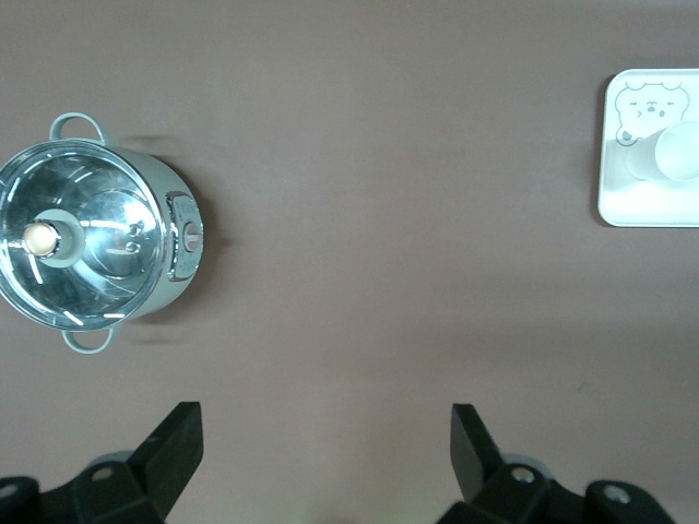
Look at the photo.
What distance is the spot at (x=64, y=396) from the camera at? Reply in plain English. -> The spot at (x=64, y=396) is at a depth of 69.6 cm.
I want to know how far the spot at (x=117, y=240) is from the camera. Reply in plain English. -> The z-distance from the camera to the spot at (x=117, y=240) is 57.6 cm.
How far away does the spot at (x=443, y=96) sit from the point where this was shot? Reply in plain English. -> From where the picture was taken, the spot at (x=443, y=96) is about 61.9 cm away.
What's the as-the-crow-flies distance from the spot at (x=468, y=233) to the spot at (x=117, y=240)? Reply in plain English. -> Going straight from the spot at (x=468, y=233) to the spot at (x=117, y=240) covers 50.0 cm.
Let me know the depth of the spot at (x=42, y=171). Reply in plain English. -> Relative to the camera, the spot at (x=42, y=171) sits at a depth of 54.5 cm.
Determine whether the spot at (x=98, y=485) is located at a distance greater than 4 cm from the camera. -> yes
